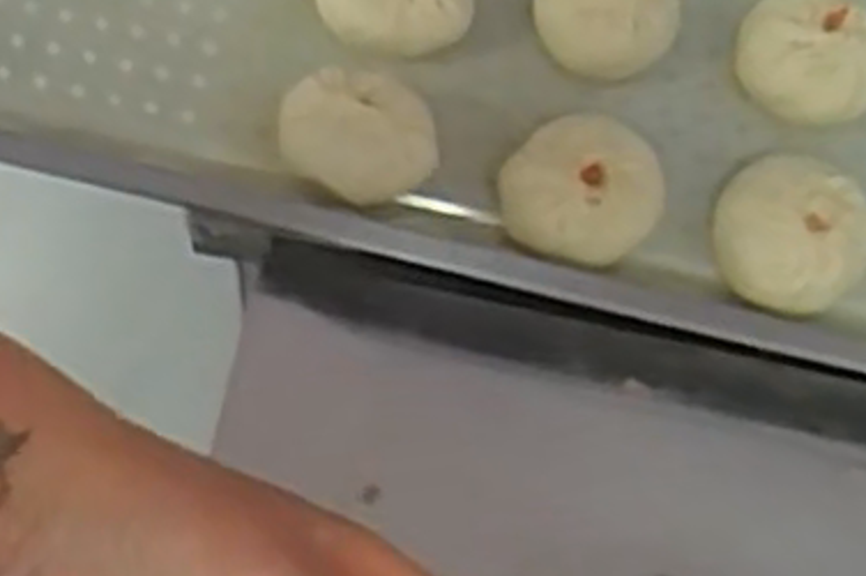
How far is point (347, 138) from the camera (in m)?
0.622
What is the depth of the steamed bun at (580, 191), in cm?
64.1
